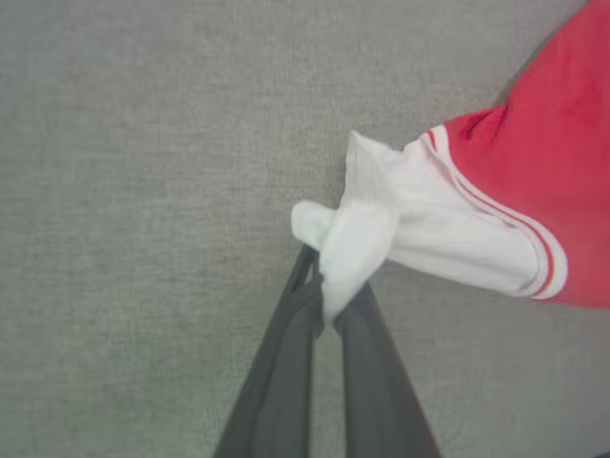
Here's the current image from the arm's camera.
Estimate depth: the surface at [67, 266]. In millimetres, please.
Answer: Approximately 149 mm.
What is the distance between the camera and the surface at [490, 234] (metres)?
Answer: Approximately 0.146 m.
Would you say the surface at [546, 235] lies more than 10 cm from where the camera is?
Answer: Yes.
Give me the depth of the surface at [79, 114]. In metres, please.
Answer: Approximately 0.160 m.
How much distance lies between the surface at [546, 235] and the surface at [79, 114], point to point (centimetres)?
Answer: Approximately 25.2 cm.
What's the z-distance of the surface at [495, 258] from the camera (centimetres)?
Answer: Approximately 14.5 cm.
